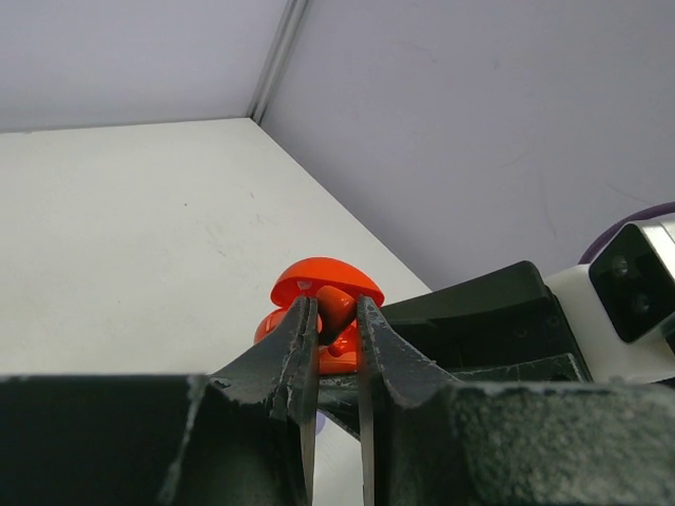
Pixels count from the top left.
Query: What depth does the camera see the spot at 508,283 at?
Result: ~8 inches.
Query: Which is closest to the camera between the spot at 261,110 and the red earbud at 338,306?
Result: The red earbud at 338,306.
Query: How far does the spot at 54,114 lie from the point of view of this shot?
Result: ~23 inches.
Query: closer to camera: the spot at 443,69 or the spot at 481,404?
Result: The spot at 481,404.
